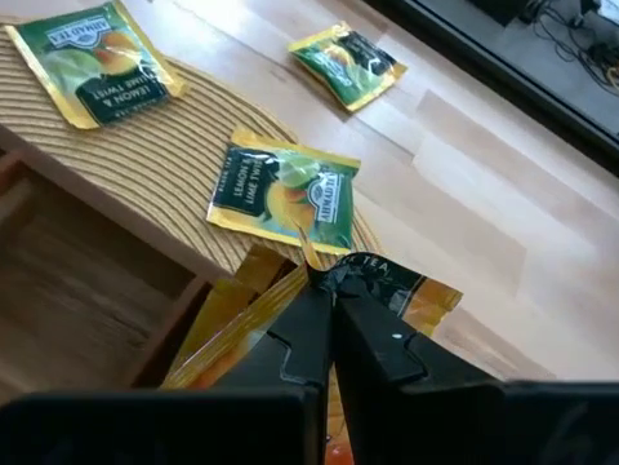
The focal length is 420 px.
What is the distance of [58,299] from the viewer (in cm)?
16.1

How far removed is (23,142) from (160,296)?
7.7 cm

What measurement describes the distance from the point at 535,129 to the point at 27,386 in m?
0.388

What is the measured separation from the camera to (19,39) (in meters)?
0.212

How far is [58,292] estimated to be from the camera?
16.2 centimetres

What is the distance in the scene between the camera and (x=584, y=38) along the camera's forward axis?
262.1cm

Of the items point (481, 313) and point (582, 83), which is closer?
point (481, 313)

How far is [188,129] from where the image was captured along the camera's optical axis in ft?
0.758

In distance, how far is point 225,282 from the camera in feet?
0.438

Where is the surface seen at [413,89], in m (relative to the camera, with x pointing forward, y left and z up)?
(0.324, -0.080, 0.110)

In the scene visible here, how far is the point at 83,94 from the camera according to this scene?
0.212 meters

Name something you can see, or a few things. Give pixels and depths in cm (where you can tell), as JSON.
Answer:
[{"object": "tea sachet", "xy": [383, 291]}, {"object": "wooden tray", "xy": [3, 258], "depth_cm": 15.9}]

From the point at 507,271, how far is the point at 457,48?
7.77 inches

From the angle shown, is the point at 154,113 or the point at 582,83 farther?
the point at 582,83

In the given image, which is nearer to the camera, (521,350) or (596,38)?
(521,350)

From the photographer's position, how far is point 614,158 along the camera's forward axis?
1.183 ft

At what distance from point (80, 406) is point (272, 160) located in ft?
0.677

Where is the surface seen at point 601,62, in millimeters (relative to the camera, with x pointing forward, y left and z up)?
(2533, -1747, 1015)
